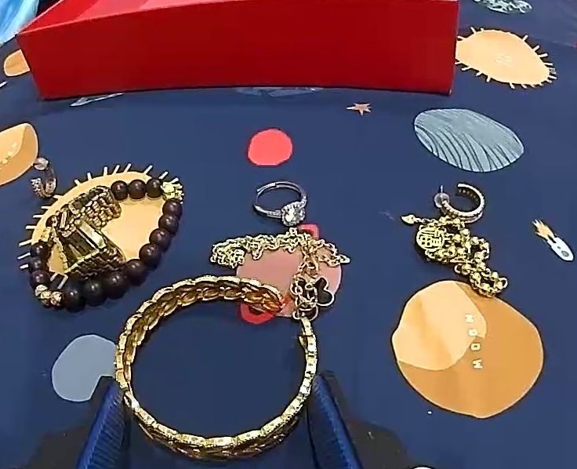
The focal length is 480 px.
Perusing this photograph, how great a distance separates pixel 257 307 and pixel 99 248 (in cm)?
5.7

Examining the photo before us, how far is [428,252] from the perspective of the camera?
160 millimetres

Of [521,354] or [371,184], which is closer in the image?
[521,354]

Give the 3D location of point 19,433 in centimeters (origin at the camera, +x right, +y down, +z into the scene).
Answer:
(-8.2, 6.2, 12.5)

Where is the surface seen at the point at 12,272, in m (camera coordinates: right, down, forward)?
(-0.111, 0.014, 0.173)

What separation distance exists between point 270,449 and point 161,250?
8.5cm

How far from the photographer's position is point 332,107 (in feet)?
0.73

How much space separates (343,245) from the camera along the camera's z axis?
170 millimetres

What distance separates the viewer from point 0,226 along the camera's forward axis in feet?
0.64

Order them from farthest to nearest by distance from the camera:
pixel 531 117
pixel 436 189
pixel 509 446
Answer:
pixel 531 117 > pixel 436 189 > pixel 509 446

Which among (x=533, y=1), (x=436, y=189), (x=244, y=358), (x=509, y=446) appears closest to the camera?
(x=509, y=446)

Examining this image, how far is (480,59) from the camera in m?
0.26

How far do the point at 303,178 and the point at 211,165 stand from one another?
4.1 cm

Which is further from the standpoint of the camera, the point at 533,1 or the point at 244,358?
the point at 533,1

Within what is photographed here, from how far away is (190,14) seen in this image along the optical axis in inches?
8.62

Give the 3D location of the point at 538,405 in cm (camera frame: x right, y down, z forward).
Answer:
(7.4, 4.7, 12.1)

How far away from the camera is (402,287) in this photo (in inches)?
6.12

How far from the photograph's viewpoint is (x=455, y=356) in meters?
0.14

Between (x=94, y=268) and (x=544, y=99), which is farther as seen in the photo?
(x=544, y=99)

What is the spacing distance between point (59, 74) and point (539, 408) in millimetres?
284

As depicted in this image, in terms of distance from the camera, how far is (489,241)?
16.5cm

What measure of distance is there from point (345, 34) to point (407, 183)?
0.269 feet
